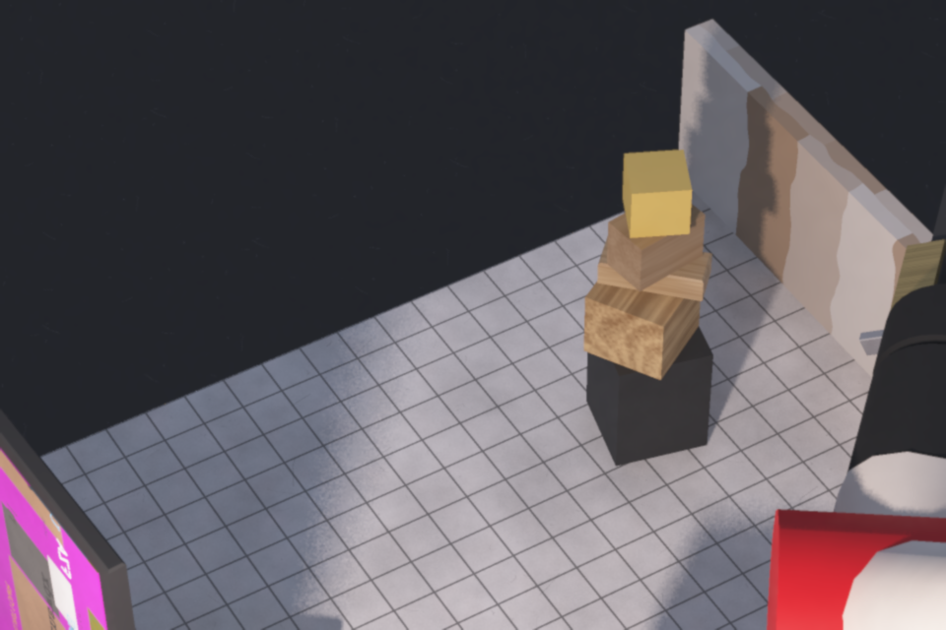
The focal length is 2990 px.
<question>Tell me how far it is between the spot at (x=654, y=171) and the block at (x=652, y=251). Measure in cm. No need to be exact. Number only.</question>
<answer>4</answer>
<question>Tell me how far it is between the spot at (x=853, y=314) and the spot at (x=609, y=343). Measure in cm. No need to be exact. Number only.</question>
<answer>18</answer>
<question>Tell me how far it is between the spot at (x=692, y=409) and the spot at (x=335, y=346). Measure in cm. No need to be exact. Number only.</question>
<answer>23</answer>
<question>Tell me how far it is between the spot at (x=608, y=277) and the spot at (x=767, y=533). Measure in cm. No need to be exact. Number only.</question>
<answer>17</answer>
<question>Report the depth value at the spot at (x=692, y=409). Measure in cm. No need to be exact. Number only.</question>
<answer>171</answer>
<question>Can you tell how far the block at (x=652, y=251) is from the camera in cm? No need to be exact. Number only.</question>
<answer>162</answer>
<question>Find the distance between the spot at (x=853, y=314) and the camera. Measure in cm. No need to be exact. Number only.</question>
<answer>177</answer>
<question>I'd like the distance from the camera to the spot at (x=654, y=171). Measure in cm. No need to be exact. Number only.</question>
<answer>161</answer>
